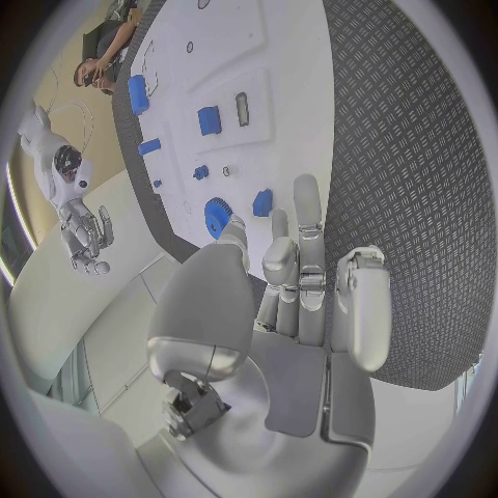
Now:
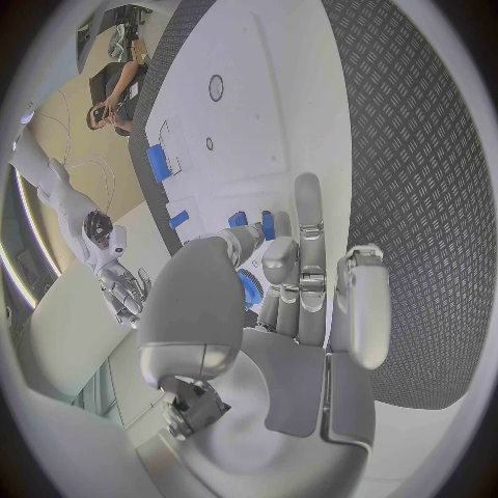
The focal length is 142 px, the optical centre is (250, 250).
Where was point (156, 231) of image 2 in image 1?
[134, 203]
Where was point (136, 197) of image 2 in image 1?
[115, 166]
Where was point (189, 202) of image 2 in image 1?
[163, 130]
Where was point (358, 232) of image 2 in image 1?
[346, 108]
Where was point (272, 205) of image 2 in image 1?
[247, 87]
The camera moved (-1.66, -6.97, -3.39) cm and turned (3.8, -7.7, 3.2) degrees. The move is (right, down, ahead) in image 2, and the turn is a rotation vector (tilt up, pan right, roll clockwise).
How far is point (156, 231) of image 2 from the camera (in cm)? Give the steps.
In image 1: (134, 203)
Lens distortion: too large to triangulate
Estimated depth ≈ 124.8 cm
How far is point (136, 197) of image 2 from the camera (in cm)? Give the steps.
In image 1: (115, 166)
Lens distortion: too large to triangulate
Estimated depth ≈ 103.4 cm
